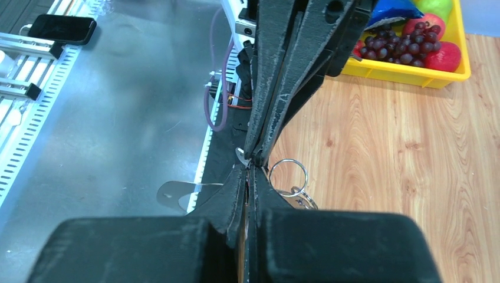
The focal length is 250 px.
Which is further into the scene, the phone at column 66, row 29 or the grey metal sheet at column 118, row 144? phone
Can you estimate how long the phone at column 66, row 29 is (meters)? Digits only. 0.146
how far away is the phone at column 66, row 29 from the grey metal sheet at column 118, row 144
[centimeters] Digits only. 32.8
